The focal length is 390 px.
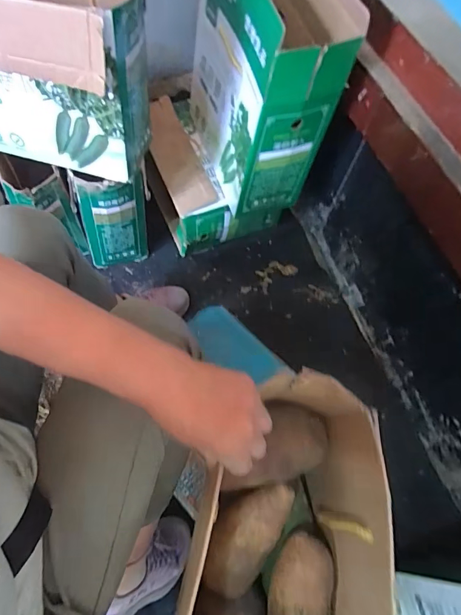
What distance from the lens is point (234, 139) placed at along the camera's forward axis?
0.81 m

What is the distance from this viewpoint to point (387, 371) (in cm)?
86.7

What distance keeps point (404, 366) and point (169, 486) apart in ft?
1.80

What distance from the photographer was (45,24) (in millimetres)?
485

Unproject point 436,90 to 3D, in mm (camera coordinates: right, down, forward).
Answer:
(259, -283, 635)

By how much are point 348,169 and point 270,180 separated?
169mm

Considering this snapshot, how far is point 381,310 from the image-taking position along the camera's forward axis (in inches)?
33.07

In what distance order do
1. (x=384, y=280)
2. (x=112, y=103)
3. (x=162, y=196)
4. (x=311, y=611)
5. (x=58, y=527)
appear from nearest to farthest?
1. (x=58, y=527)
2. (x=311, y=611)
3. (x=112, y=103)
4. (x=384, y=280)
5. (x=162, y=196)

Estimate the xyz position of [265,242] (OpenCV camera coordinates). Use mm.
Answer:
(64, -149, 1016)

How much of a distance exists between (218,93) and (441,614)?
0.93 meters

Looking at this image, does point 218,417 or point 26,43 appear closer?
point 218,417

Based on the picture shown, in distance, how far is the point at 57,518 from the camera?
0.31 metres

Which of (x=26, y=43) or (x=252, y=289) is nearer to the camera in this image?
(x=26, y=43)

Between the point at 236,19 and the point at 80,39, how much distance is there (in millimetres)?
332

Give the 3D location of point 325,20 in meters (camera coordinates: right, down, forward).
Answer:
(0.126, -0.428, 0.695)

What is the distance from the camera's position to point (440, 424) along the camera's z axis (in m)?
0.76

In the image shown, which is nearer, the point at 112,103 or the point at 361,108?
the point at 112,103

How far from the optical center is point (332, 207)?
0.96m

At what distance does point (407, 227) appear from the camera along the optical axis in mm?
780

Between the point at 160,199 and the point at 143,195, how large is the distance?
5.48 inches

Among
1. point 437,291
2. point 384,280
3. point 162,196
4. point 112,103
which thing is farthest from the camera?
point 162,196

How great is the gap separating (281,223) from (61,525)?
878 millimetres

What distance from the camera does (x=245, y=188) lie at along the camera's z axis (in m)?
0.81
